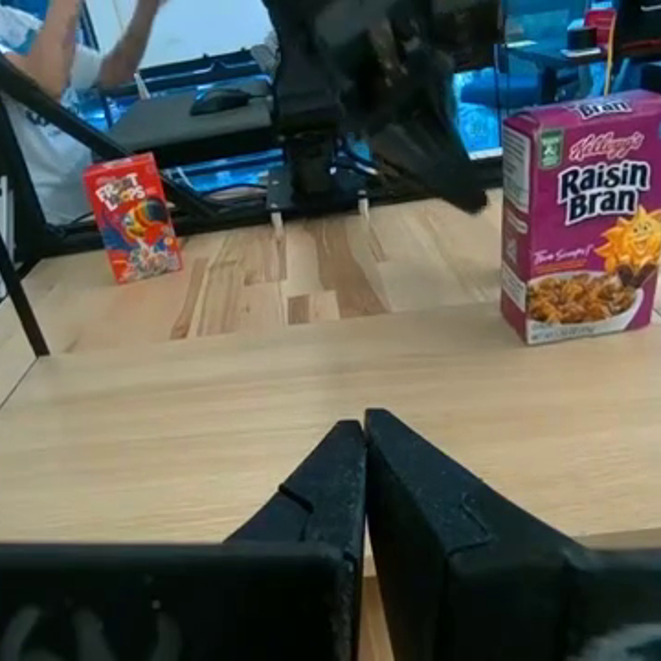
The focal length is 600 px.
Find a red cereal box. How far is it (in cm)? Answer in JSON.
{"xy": [122, 182], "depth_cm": 60.0}
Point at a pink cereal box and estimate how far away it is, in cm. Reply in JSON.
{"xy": [592, 149], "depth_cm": 28.7}
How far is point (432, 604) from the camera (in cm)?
6.5
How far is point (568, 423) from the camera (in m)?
0.28
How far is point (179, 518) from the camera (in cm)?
26.5
